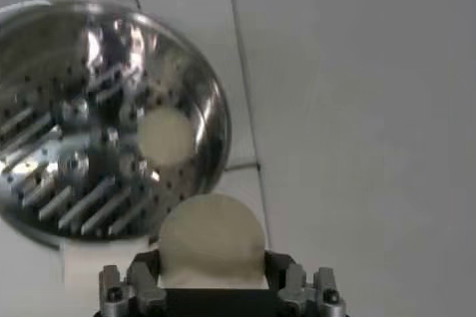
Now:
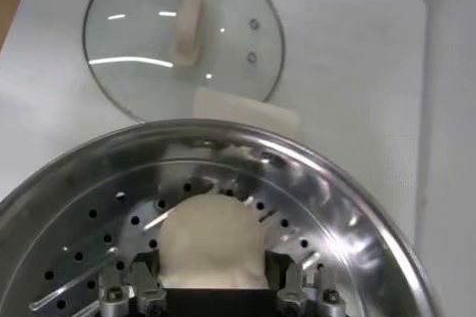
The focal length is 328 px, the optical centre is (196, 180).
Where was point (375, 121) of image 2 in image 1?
[210, 47]
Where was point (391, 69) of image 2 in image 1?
[214, 16]
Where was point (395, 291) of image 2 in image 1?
[196, 74]
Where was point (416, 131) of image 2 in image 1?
[237, 50]
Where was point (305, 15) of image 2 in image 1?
out of view
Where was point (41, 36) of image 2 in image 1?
out of view
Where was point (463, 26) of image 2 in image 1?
out of view
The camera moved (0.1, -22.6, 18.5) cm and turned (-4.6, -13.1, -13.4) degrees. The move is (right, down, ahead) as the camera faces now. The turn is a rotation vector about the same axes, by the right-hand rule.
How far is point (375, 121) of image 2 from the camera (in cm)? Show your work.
Match in image 1: (210, 47)
Lens distortion: small
Corrected for the turn = (210, 47) rotated by (4.6, 13.1, 13.4) degrees = (326, 25)
Disparity in y = 25 − 121 = -96 px
Pixels from centre = 25 − 180 = -155 px
Depth = (focal length × move down − pixels from centre × move ahead) ÷ disparity = (328 × (-22.6) − (-155) × 18.5) ÷ (-96) = (-7412.8 − (-2867.5)) ÷ (-96) = -4545.3 ÷ (-96) = 47.3 cm
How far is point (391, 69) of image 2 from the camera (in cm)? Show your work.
Match in image 1: (214, 16)
Lens distortion: small
Corrected for the turn = (214, 16) rotated by (4.6, 13.1, 13.4) degrees = (339, -10)
Disparity in y = -10 − 69 = -79 px
Pixels from centre = -10 − 180 = -190 px
Depth = (focal length × move down − pixels from centre × move ahead) ÷ disparity = (328 × (-22.6) − (-190) × 18.5) ÷ (-79) = (-7412.8 − (-3515)) ÷ (-79) = -3897.8 ÷ (-79) = 49.3 cm
